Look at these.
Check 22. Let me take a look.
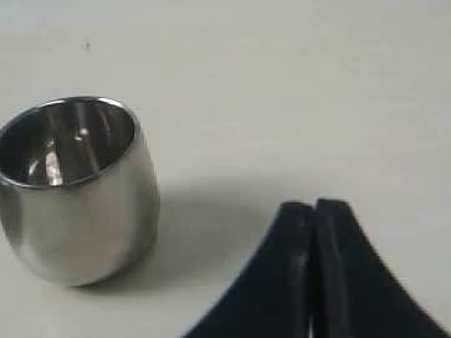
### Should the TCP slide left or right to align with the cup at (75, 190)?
Confirmed: left.

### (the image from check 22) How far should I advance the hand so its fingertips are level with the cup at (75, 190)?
It's 137 mm.

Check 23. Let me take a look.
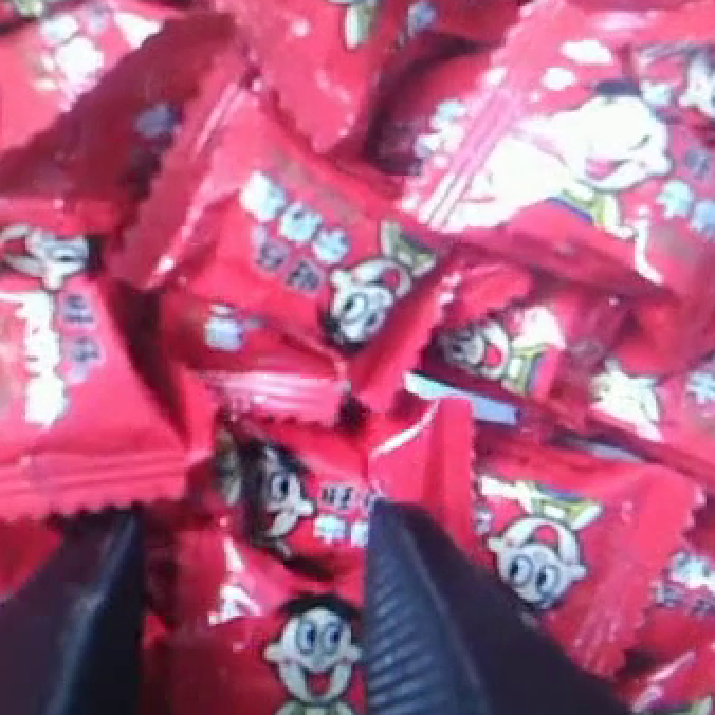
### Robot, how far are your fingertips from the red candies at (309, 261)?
Estimated at 37 mm.

